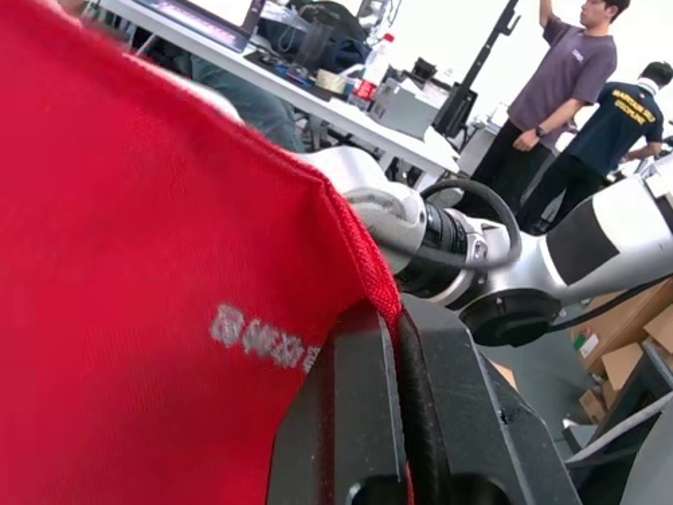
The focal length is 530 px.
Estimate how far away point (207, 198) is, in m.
0.099
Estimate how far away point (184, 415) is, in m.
0.106
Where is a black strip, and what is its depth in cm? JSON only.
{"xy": [580, 247], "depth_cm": 32.7}
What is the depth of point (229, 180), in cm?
9.7
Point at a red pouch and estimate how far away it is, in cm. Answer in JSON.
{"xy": [132, 276], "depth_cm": 10.5}
